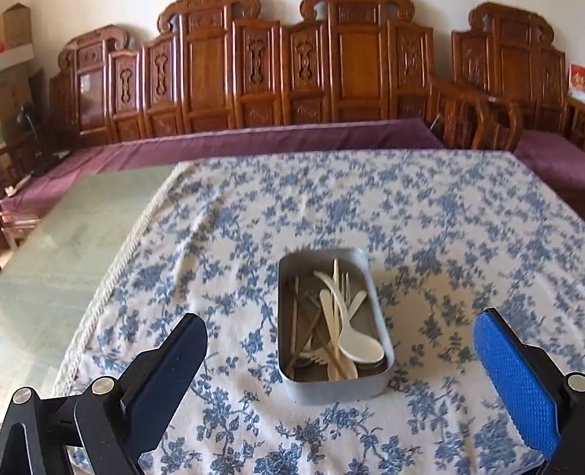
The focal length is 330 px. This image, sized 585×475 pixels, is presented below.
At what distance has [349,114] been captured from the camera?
4.664 feet

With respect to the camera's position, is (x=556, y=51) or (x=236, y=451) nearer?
(x=236, y=451)

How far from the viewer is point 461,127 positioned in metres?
1.03

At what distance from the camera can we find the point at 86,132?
1.55 meters

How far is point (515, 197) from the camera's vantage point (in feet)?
2.09

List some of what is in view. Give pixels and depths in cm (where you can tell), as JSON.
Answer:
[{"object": "blue-flowered tablecloth", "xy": [450, 232], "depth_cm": 56.1}, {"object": "bare glass tabletop", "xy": [71, 243]}, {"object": "carved wooden sofa", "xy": [288, 70], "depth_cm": 136.8}, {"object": "grey metal tin", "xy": [288, 386], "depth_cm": 32.9}, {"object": "white plastic spoon", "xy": [364, 348], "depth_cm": 36.9}]

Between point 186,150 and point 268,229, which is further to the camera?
point 186,150

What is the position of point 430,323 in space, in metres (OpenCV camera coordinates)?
(0.183, 0.119, 0.410)

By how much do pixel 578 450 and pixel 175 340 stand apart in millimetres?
114

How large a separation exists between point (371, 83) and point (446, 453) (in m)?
1.44

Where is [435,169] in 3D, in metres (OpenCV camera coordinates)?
(0.356, -0.170, 0.765)

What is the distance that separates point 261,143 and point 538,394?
1328 mm

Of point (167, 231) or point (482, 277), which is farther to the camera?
point (167, 231)

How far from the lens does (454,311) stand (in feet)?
1.38

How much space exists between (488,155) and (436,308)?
0.64 meters

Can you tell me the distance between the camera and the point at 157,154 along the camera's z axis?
4.343 ft

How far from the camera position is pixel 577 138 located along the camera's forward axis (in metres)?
1.17

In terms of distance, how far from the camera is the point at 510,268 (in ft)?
1.53
